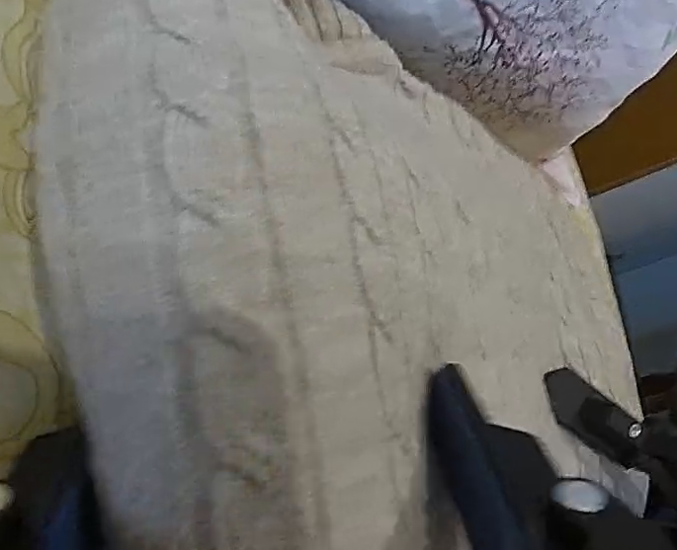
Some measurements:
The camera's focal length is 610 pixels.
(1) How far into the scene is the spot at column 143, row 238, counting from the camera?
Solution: 90 mm
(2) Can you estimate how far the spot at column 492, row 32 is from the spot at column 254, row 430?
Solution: 204 mm
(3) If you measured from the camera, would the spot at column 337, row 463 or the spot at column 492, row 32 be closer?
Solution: the spot at column 337, row 463
